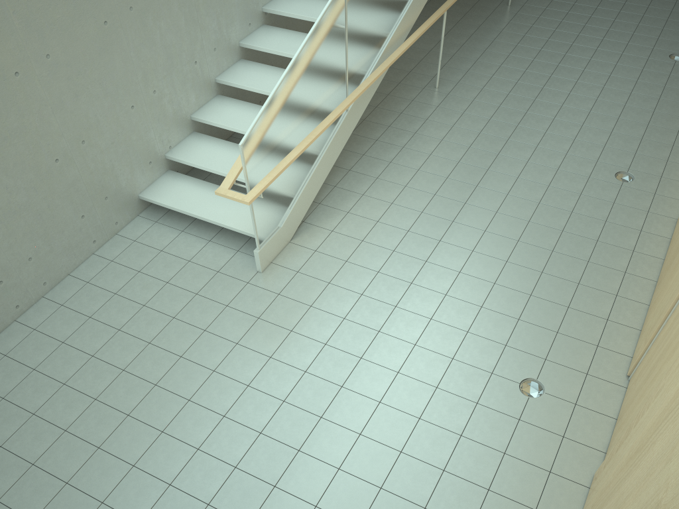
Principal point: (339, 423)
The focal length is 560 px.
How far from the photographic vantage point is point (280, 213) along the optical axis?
499 cm

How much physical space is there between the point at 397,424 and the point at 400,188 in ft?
9.53

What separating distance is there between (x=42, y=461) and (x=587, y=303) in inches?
175

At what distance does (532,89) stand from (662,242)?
2939 millimetres

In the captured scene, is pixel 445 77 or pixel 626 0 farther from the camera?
pixel 626 0

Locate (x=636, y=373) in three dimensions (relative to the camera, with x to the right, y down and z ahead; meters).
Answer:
(2.16, -0.36, 4.10)

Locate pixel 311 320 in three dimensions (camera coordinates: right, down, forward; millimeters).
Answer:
(-230, -859, 4714)

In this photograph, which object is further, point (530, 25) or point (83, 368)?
point (530, 25)

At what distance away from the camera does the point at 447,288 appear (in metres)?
4.89

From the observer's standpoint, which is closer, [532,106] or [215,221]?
[215,221]

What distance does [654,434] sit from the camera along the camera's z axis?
264cm

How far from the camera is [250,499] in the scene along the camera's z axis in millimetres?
3788

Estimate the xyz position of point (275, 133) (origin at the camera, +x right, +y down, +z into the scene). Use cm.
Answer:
(-51, -229, 446)

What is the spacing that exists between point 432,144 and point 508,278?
2220 millimetres

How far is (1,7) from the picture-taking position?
3782mm

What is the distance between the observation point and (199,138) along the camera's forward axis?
5.75 meters

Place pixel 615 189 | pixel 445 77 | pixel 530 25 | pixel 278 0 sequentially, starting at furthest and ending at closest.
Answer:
1. pixel 530 25
2. pixel 445 77
3. pixel 278 0
4. pixel 615 189

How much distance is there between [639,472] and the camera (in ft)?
8.53

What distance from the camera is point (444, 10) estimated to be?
6.12 meters

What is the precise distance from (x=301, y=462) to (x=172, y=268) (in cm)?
241

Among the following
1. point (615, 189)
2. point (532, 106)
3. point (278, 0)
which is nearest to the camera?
point (615, 189)

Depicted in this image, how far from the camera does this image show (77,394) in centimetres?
433

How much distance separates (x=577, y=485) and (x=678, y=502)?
1.95 m
